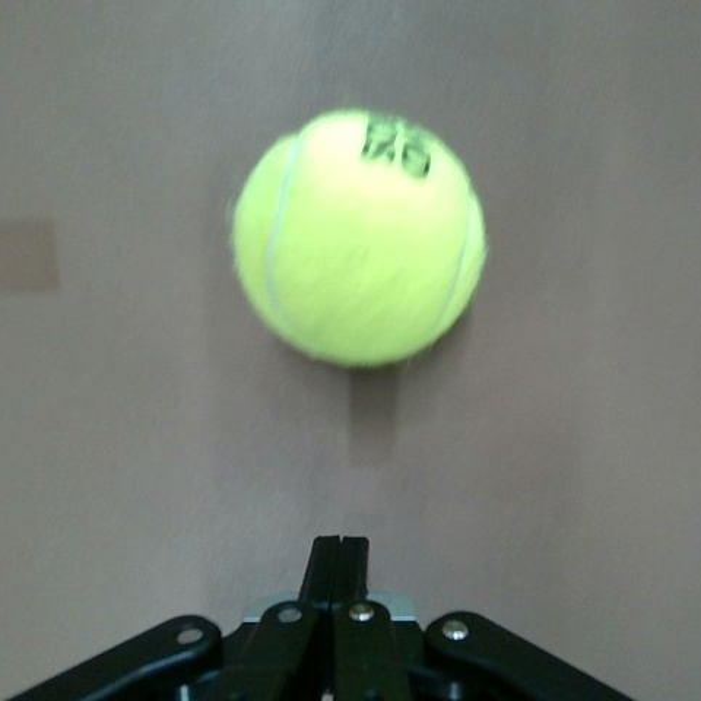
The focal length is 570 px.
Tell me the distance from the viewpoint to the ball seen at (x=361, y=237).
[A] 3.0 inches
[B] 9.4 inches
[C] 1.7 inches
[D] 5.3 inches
[D] 5.3 inches
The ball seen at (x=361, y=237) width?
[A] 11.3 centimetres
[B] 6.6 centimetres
[B] 6.6 centimetres
